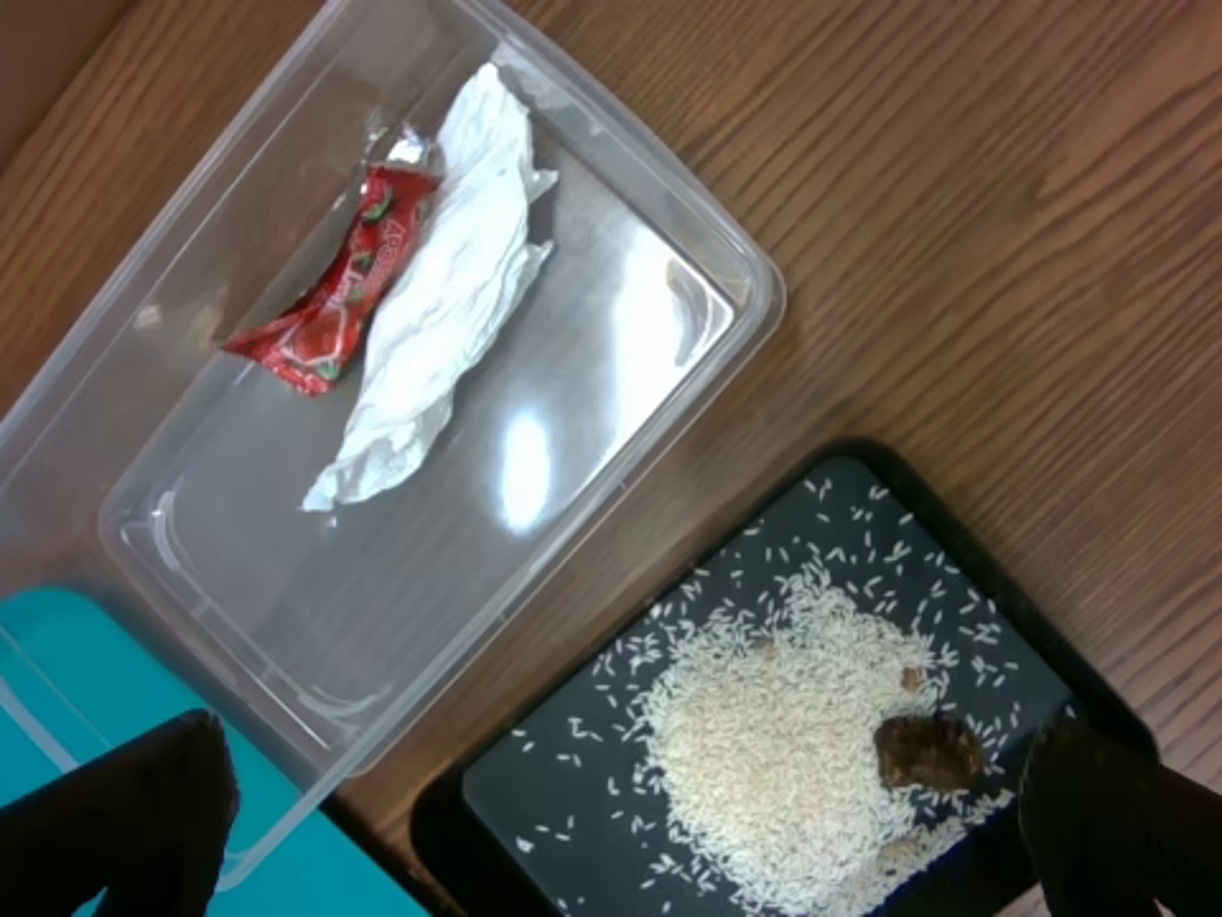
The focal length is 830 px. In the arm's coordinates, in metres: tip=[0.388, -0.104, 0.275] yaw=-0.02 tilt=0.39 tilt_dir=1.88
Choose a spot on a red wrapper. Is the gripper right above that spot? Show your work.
Red wrapper: at (306, 345)
Spot straight below the gripper: (708, 492)
Offset right in the picture: about -0.182 m
Offset up in the picture: about 0.066 m
Picture right, in the arm's axes = (cos(yaw), sin(yaw)) = (cos(-0.02), sin(-0.02)) = (1.000, -0.020)
Picture up, in the arm's axes = (-sin(yaw), cos(yaw)) = (0.020, 1.000)
Move = offset right * picture right + offset up * picture up = -0.182 * (1.000, -0.020) + 0.066 * (0.020, 1.000) = (-0.181, 0.070) m
New position = tip + move = (0.388, -0.104) + (-0.181, 0.070) = (0.207, -0.034) m
Distance to move = sqrt((-0.181)^2 + 0.070^2) = 0.194 m
Lined up (within 0.02 m)? 0.194 >= 0.02, so no
